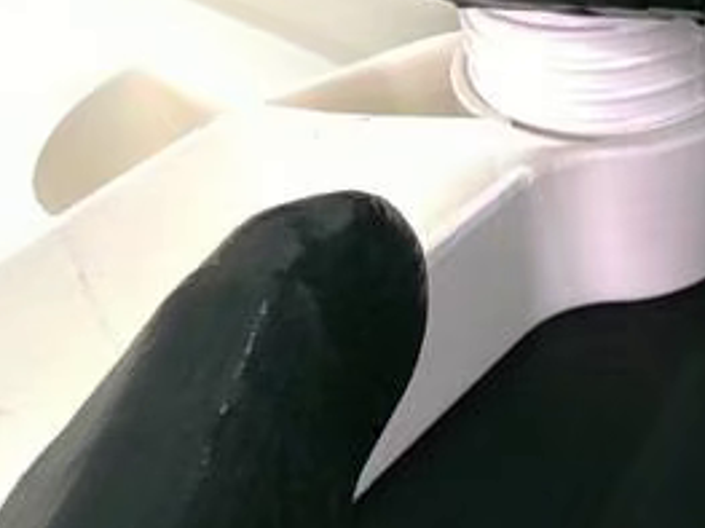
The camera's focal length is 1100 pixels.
1. distance camera the spot at [636, 406]
Roughly is fine.
Maybe 181 millimeters.
2. How far off is the spot at [494, 84] from whoever took this picture? Roughly is fine.
It's roughly 172 millimeters from the lens.
3. Would you say the spot at [400, 298] or the spot at [454, 138] is farther from the camera?
The spot at [454, 138] is the more distant one.
4. Determine whether the spot at [633, 207] or the spot at [159, 322] is closer to the camera.
The spot at [159, 322], by the look of it.
5. From this vantage point, how far off is the spot at [636, 186]? Roughly is fine.
I'd say 175 millimeters.
6. What is the distance between the spot at [400, 298] and the spot at [454, 138], measured point to point? Roughly is fine.
Roughly 84 millimeters in a straight line.
